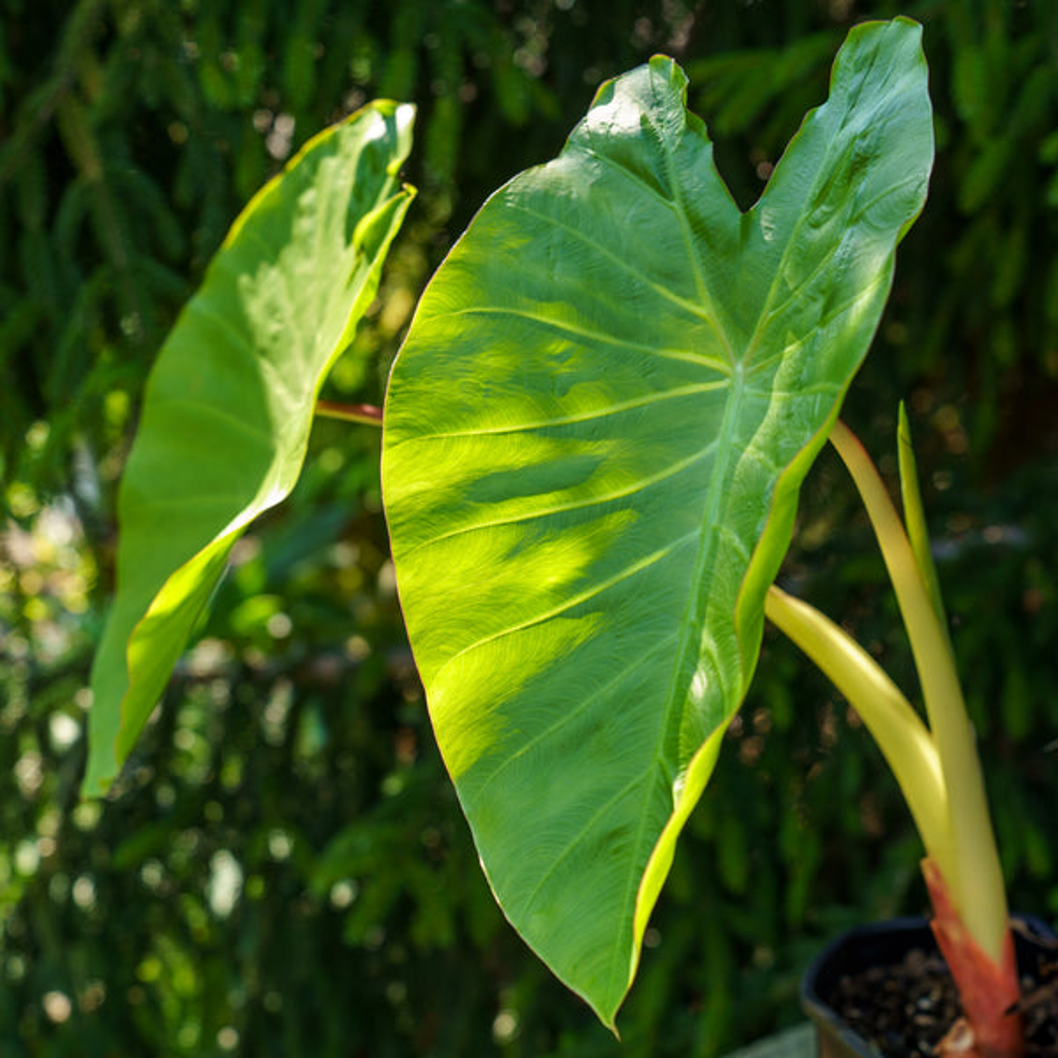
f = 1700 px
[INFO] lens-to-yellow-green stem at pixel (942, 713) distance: 35.9 inches.
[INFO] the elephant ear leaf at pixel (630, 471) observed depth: 33.0 inches.
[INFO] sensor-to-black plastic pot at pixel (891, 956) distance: 42.2 inches.
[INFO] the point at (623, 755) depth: 30.4 inches.
